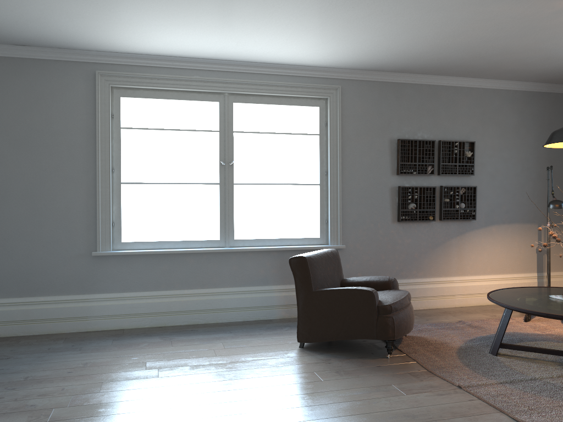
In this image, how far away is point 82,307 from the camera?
15.6 feet

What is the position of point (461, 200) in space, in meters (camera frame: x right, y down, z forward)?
(2.16, -0.09, 5.84)

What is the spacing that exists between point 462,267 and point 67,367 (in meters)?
4.43

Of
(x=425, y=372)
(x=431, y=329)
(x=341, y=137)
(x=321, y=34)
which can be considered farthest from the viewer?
(x=341, y=137)

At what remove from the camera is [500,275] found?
6016mm

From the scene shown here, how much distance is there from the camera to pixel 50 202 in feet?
15.5

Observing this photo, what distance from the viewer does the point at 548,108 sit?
6.21m

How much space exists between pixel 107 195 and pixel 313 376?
2733mm

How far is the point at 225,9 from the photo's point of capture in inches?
149

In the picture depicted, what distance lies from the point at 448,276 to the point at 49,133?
465 cm

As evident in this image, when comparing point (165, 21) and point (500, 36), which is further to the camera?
point (500, 36)

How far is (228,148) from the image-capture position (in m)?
5.20

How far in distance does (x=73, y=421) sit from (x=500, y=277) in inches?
199

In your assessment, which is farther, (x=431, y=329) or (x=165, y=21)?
(x=431, y=329)

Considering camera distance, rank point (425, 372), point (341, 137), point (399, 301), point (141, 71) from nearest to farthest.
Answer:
point (425, 372), point (399, 301), point (141, 71), point (341, 137)

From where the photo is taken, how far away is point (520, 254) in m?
6.10

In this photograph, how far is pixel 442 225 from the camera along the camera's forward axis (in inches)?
229

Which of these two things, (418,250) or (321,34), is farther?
(418,250)

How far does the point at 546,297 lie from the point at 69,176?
4.37 m

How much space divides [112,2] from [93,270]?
253 centimetres

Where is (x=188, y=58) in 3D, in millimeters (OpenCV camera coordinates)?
(-951, -1524, 4975)

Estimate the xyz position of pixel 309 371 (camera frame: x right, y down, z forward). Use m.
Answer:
(0.20, 1.20, 3.58)

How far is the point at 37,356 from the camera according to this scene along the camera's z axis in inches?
156
